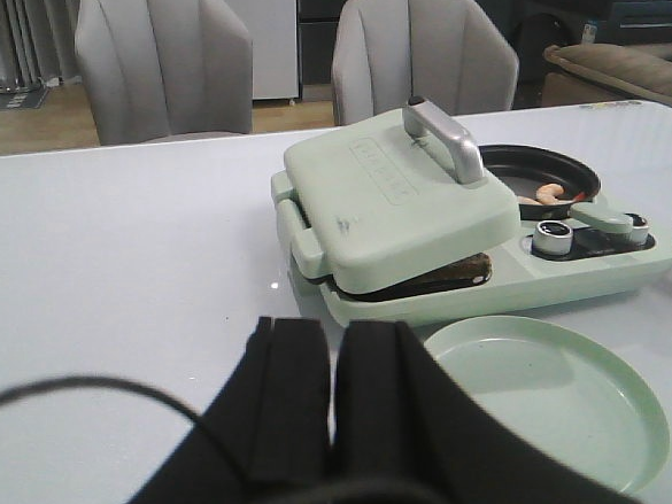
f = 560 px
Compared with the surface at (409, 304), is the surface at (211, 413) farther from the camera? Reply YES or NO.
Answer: NO
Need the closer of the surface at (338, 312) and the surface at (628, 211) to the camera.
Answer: the surface at (338, 312)
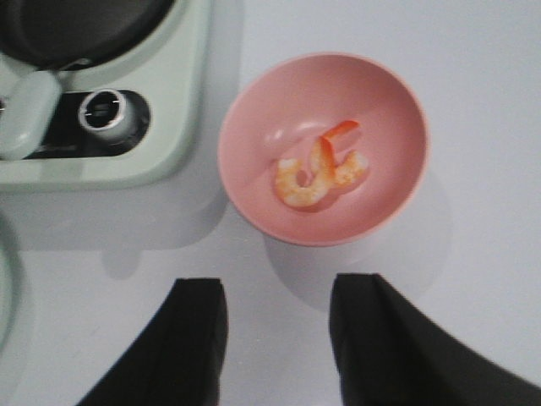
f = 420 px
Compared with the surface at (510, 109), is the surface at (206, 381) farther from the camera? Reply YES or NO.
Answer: NO
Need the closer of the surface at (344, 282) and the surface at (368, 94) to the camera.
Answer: the surface at (344, 282)
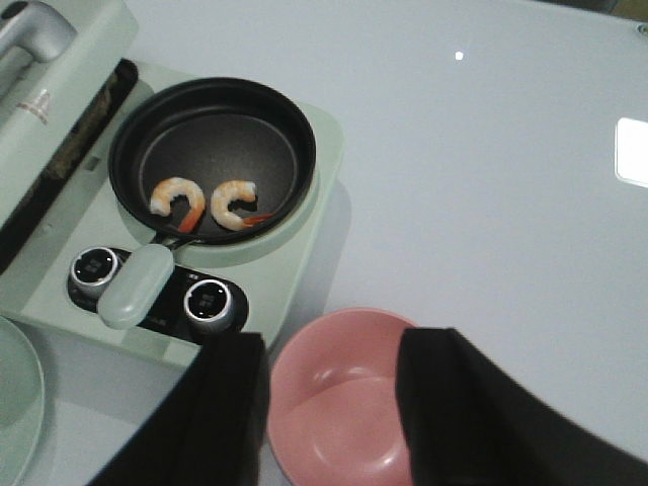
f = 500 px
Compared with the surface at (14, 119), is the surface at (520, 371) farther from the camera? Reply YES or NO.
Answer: YES
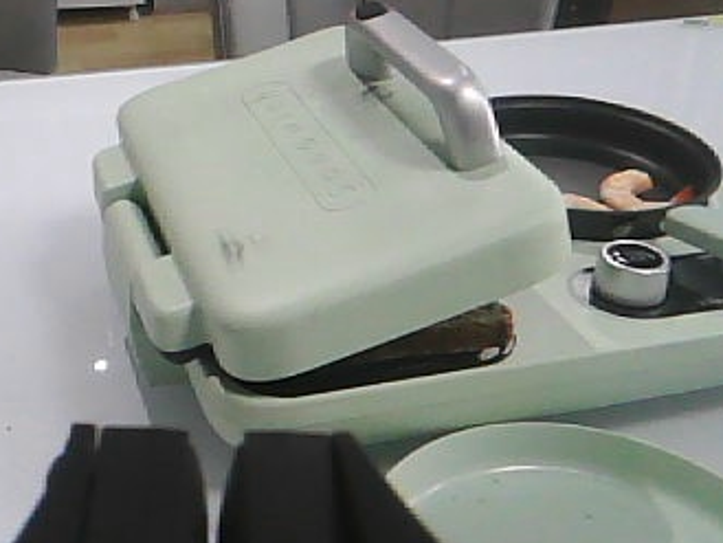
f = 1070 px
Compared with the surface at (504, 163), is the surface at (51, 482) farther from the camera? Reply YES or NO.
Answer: NO
